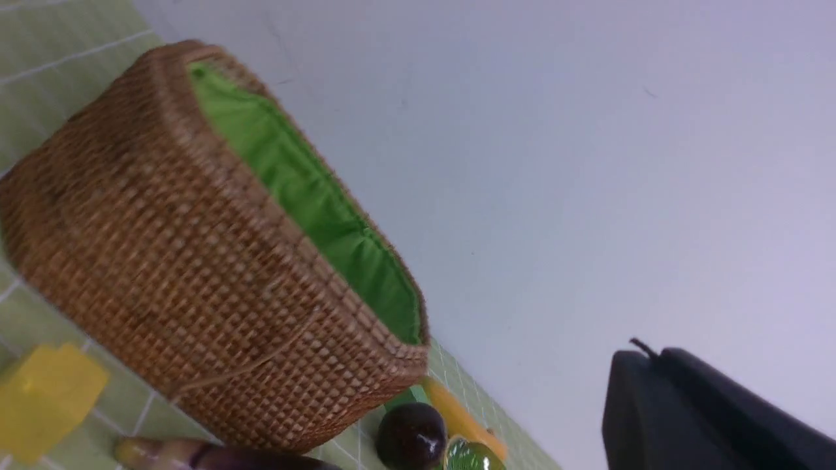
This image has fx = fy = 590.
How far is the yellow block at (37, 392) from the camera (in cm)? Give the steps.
Actual size ~ 3.6 cm
Edges: (14, 366), (70, 431)
Size in the image = sqrt((70 - 14)**2 + (431 - 366)**2) = 86 px
Depth = focal length * actual size / size in the image = 590 * 3.6 / 86 = 24.7 cm
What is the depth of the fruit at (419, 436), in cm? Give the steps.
Actual size ~ 6.3 cm
Edges: (376, 436), (446, 436)
Size in the image = 446 - 376 = 70 px
Depth = focal length * actual size / size in the image = 590 * 6.3 / 70 = 53.1 cm
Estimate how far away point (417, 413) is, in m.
0.541
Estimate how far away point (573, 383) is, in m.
0.925
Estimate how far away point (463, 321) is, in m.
0.877
